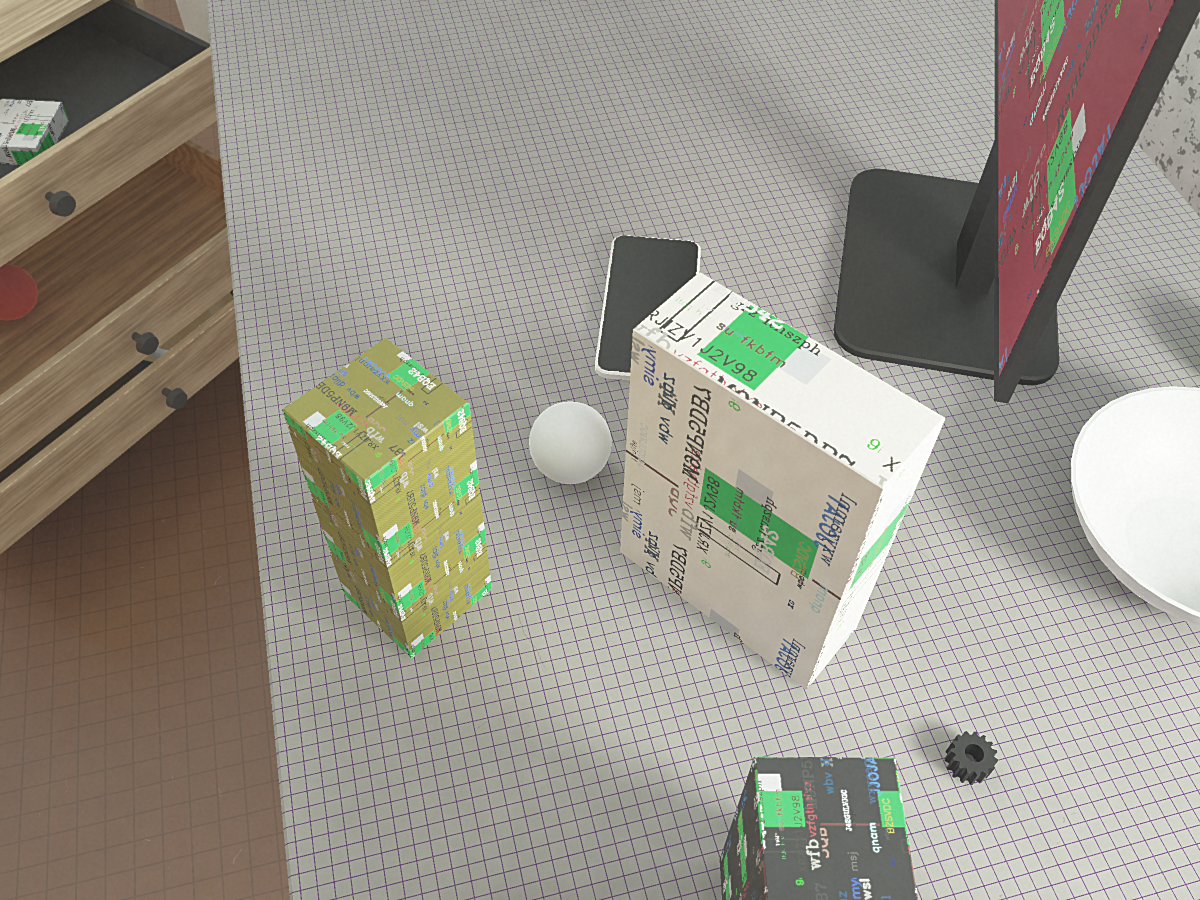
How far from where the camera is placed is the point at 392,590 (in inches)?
25.02

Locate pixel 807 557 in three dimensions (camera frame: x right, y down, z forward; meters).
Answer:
(0.111, 0.057, 0.600)

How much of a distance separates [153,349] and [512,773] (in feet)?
2.933

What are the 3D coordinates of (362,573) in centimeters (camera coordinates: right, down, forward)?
(-14.0, 7.3, 66.1)

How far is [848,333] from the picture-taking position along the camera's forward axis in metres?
0.862

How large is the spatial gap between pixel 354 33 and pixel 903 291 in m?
0.599

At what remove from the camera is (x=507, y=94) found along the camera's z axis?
1.049m

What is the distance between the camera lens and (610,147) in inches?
39.59

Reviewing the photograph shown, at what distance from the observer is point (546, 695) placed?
2.265 feet

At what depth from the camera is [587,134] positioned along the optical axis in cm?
101.6

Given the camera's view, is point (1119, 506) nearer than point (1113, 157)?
No

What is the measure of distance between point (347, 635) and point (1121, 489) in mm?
535

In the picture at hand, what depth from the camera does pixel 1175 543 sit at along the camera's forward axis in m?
0.759

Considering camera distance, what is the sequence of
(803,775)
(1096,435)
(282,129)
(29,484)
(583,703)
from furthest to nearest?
1. (29,484)
2. (282,129)
3. (1096,435)
4. (583,703)
5. (803,775)

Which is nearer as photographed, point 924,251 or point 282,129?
point 924,251

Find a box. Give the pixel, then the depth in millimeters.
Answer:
[764, 473], 578 millimeters

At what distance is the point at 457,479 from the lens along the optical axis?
616 mm

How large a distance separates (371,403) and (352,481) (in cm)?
4.3
